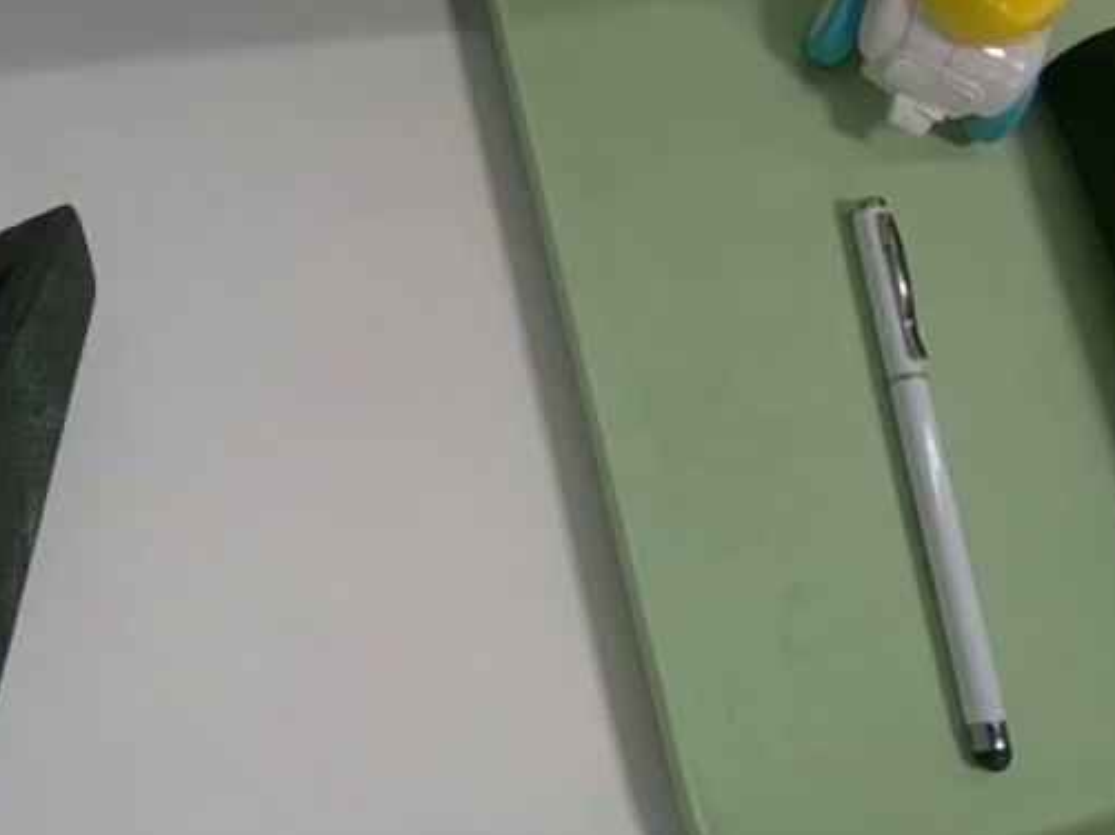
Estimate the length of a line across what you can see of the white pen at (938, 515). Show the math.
True size ≈ 13.8 cm
Edge pixels: (869, 199), (994, 770)
Apparent size = √((994 − 869)² + (770 − 199)²) = 585 px
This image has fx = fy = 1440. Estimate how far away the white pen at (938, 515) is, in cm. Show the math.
Depth = focal length × true size ÷ apparent size = 1440 × 13.8 ÷ 585 = 34.0 cm
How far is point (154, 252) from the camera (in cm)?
32.4
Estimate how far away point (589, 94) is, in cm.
36.0
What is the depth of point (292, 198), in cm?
33.6
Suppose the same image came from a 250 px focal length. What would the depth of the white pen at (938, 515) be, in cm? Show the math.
Depth = focal length × true size ÷ apparent size = 250 × 13.8 ÷ 585 = 5.9 cm
